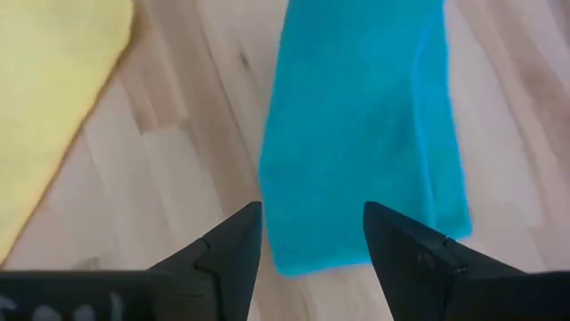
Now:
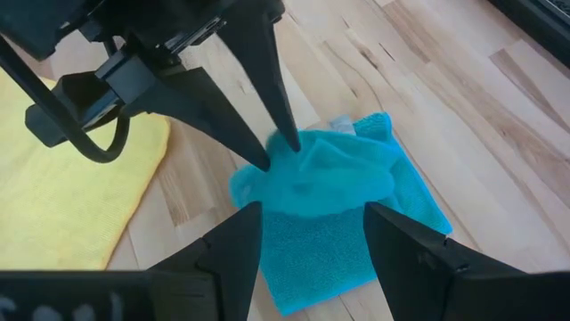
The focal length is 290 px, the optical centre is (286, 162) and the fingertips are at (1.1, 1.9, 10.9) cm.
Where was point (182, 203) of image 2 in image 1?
[149, 106]
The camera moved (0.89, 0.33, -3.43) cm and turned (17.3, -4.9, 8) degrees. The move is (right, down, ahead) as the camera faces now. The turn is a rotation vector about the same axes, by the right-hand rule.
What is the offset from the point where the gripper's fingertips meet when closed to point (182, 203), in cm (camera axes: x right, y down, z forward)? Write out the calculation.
Same point in image 1: (149, 106)
Lens distortion: small, but the parallax is too slight for a reliable depth
Depth: about 28.3 cm
Right of the camera = (x - centre x) * depth / focal length = (182 - 286) * 28.3 / 290 = -10.1 cm
Down from the camera = (y - centre y) * depth / focal length = (203 - 162) * 28.3 / 290 = 4.0 cm
Offset = (right, down, depth) - fingertips = (-10.1, 4.0, 28.3) - (1.1, 1.9, 10.9) = (-11.2, 2.1, 17.4) cm
Is that point where the fingertips would close? no
